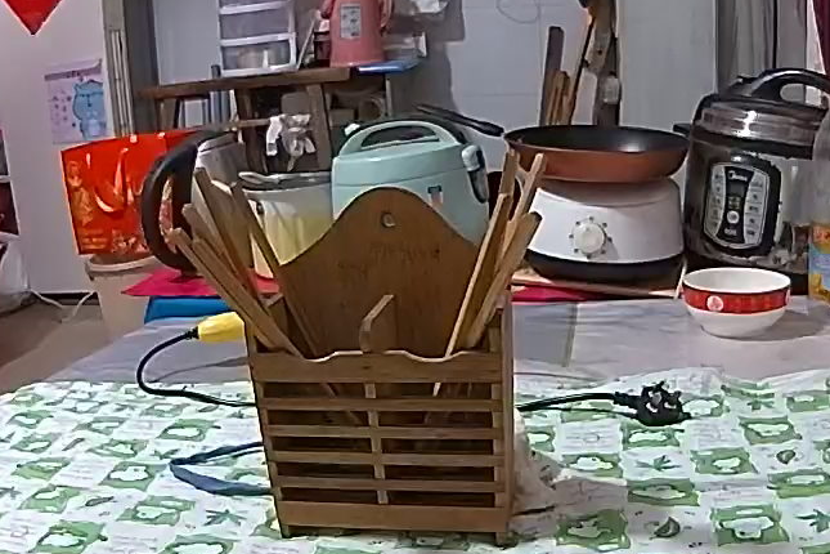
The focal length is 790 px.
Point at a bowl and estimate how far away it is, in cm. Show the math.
Location: (730, 299)
Opposite edges: (683, 302), (786, 302)
Span in the image = 786 - 683 = 103 px
True span: about 11.1 cm
Distance = focal length * true span / span in the image = 790 * 11.1 / 103 = 85.1 cm
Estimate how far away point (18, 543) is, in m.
0.428
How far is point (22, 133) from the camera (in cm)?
233.6
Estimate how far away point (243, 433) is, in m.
0.605
